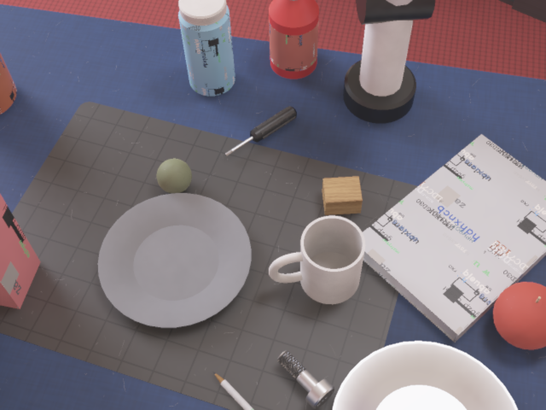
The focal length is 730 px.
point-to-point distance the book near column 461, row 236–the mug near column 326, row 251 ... 15.7 cm.
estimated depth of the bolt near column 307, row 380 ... 75.0 cm.
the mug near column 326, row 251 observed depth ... 85.2 cm.
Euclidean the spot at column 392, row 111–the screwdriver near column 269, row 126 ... 16.0 cm.
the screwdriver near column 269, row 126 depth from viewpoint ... 94.0 cm.
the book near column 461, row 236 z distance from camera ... 84.2 cm.
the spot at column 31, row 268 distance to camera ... 83.8 cm.
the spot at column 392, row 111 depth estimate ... 94.0 cm.
